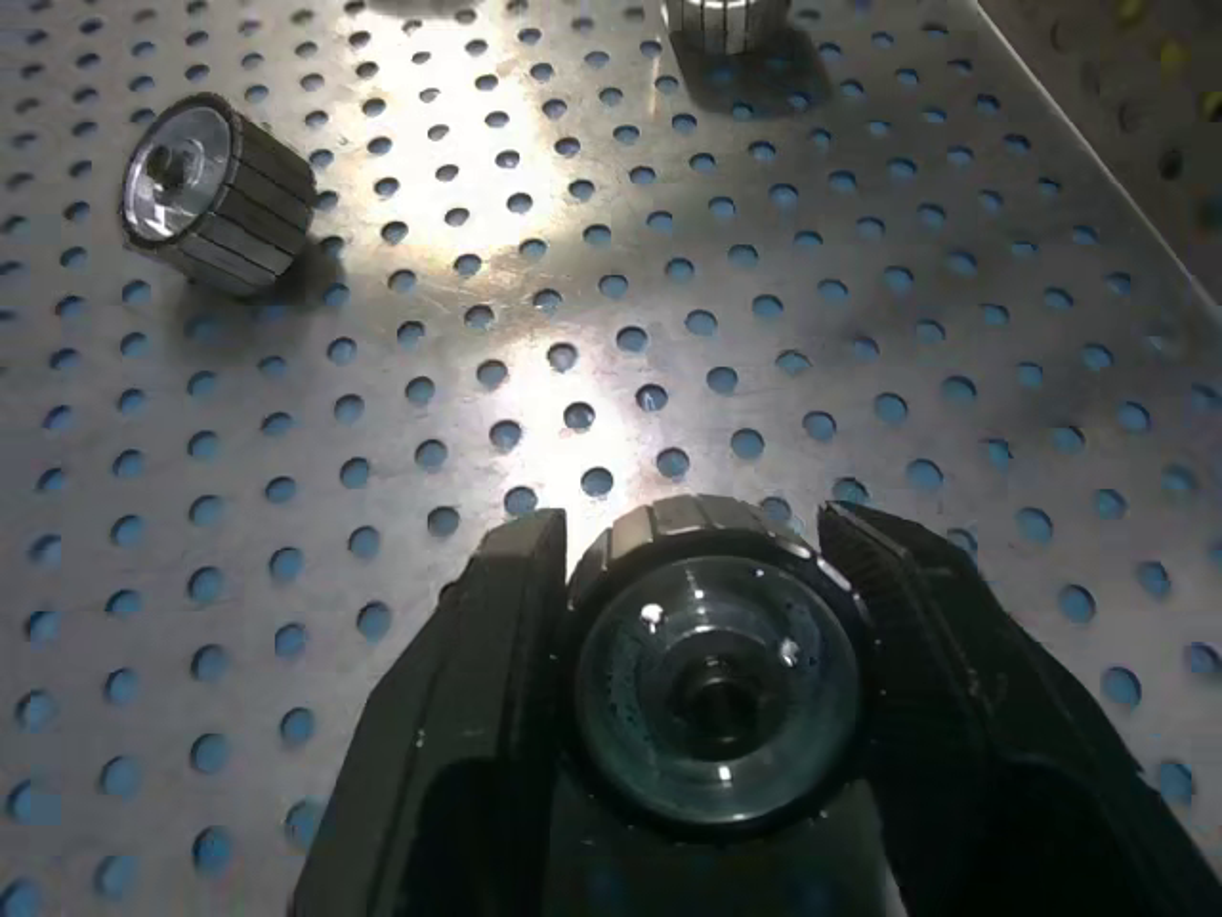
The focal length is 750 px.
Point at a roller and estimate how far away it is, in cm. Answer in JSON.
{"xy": [209, 169], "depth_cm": 15.2}
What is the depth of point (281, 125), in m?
0.193
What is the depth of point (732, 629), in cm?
8.6
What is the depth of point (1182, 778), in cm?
11.5
